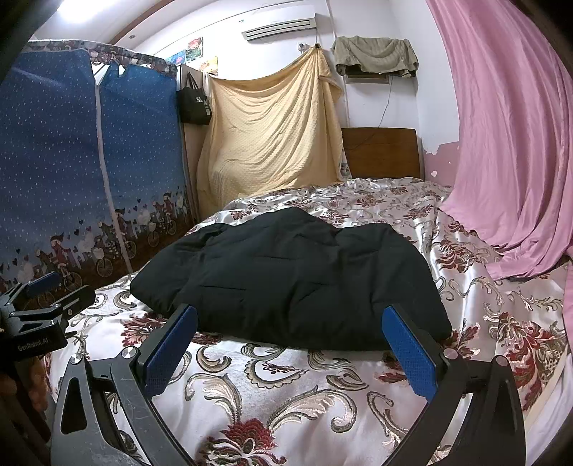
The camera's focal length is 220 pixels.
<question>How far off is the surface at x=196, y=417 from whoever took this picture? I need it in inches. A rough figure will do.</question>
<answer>Approximately 5 inches.</answer>
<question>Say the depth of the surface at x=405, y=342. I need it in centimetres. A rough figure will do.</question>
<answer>Approximately 8 centimetres.</answer>
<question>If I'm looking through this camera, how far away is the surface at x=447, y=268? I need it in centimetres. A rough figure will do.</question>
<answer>Approximately 39 centimetres.</answer>
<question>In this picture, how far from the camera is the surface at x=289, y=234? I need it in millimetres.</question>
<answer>Approximately 382 millimetres.</answer>
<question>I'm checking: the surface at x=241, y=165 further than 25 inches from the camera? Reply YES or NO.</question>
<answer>YES.</answer>
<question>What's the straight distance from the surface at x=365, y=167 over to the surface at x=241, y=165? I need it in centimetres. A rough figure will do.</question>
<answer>Approximately 106 centimetres.</answer>
